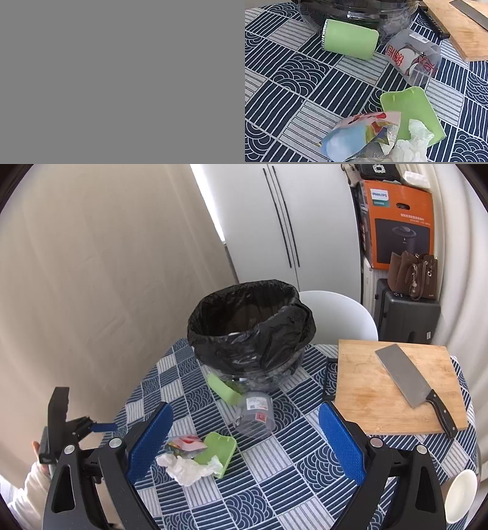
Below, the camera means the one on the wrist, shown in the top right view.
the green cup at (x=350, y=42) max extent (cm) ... 8.6
